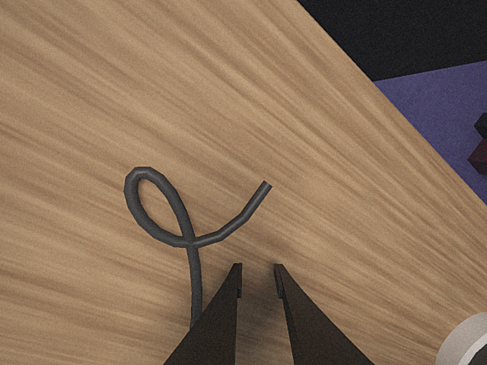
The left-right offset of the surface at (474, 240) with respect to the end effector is 20 centimetres right.
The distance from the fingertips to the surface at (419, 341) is 21 centimetres.
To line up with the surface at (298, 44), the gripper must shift right.
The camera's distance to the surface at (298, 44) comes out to 13 centimetres.
